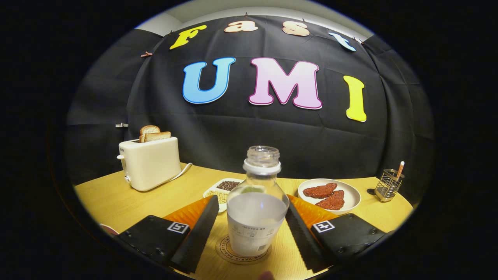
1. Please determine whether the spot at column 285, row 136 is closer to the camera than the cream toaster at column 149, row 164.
No.
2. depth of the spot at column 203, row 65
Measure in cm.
Roughly 53 cm from the viewpoint.
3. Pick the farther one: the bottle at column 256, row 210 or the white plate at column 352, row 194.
The farther one is the white plate.
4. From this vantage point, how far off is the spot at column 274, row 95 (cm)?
It's roughly 51 cm from the lens.
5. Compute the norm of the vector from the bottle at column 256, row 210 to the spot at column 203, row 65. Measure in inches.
It's about 30 in.
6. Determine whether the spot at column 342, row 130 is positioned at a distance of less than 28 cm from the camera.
No.
